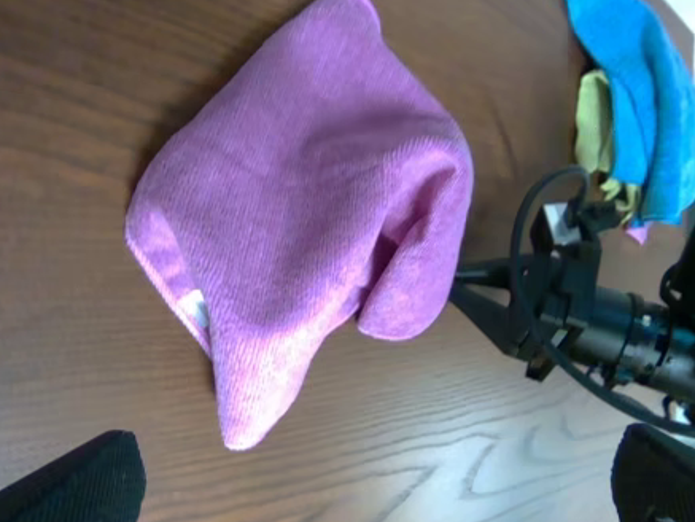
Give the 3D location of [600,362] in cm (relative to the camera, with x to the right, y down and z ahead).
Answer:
(16.6, 6.7, 33.1)

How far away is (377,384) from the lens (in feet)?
1.152

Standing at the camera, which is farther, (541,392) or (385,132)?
(541,392)

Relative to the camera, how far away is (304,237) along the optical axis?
0.238 meters

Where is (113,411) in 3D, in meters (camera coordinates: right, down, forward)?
(-0.107, 0.069, 0.240)

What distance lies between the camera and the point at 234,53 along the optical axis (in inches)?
10.78

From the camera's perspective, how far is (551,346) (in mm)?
325

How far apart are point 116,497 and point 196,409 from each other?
18.4 centimetres

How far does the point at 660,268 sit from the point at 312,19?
66.1 centimetres

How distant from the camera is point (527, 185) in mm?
473

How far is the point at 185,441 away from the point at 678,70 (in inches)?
23.57

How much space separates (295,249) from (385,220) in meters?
0.046

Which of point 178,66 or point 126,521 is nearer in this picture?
point 126,521

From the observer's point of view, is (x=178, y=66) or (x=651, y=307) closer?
(x=178, y=66)

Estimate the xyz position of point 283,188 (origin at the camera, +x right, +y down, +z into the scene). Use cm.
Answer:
(-3.0, -3.4, 24.6)

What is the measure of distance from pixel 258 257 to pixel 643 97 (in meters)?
0.486

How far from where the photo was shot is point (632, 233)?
2.086 feet

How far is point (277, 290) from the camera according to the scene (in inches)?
8.95

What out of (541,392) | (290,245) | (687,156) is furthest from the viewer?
(687,156)

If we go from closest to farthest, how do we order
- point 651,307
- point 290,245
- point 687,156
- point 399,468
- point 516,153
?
1. point 290,245
2. point 651,307
3. point 399,468
4. point 516,153
5. point 687,156

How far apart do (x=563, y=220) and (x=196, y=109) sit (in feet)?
0.875

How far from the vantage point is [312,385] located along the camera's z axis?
31.5 cm

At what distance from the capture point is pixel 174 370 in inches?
10.17
